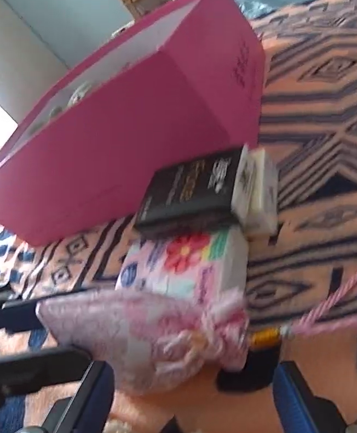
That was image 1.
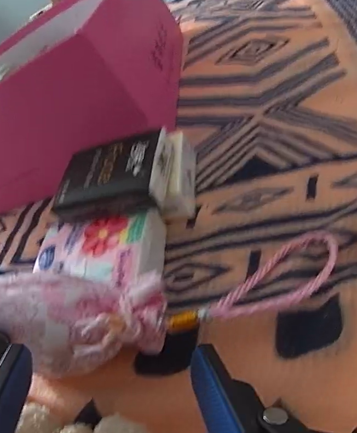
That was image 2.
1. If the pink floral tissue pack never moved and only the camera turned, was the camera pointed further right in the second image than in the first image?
Yes.
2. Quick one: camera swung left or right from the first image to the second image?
Right.
